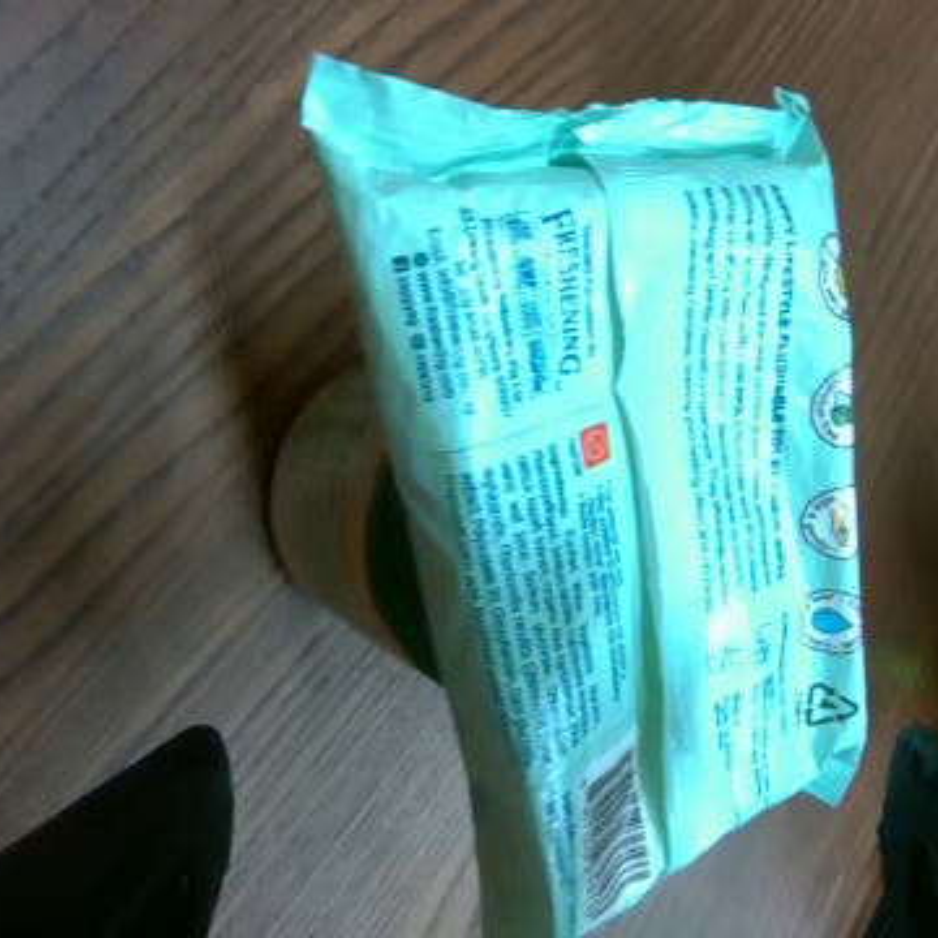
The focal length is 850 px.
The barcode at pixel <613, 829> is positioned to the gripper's right.
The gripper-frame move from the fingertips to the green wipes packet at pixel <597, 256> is 7 millimeters right, 50 millimeters up and 34 millimeters forward.
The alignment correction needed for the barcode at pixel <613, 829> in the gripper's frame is 11 millimeters right and 28 millimeters down.
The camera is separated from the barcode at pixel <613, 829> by 122 millimeters.
